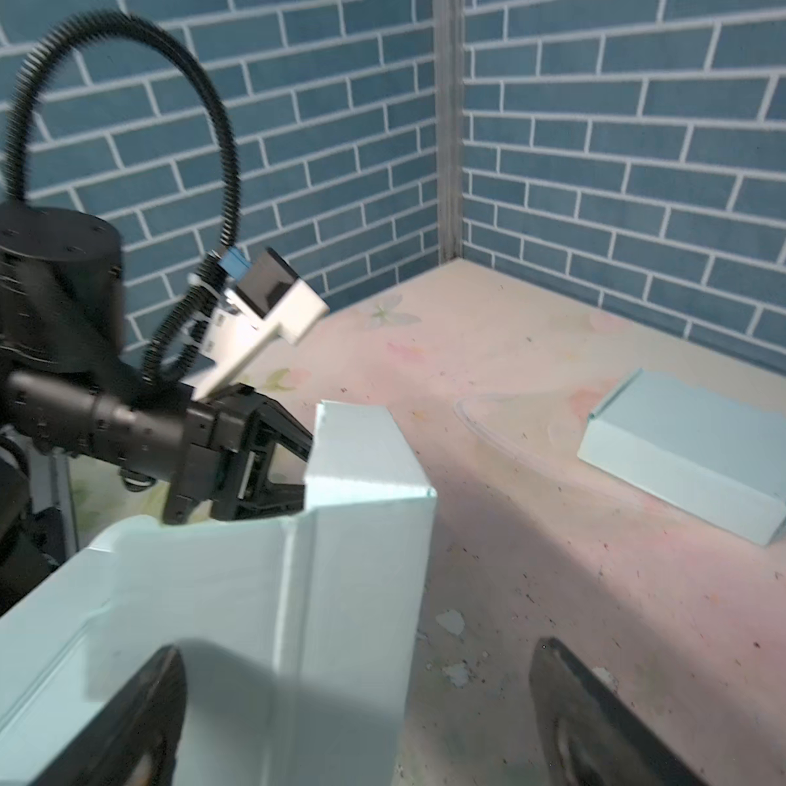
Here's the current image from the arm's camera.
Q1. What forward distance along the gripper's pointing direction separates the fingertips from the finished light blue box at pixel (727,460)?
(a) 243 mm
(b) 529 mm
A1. (a)

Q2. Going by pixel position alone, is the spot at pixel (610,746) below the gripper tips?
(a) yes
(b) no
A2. (a)

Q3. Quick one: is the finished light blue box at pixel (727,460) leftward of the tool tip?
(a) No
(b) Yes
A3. (a)

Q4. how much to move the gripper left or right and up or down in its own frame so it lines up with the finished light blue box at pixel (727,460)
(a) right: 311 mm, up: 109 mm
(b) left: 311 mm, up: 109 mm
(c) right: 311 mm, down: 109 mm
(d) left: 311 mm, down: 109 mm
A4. (c)

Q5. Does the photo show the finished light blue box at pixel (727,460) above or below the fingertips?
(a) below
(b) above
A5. (b)

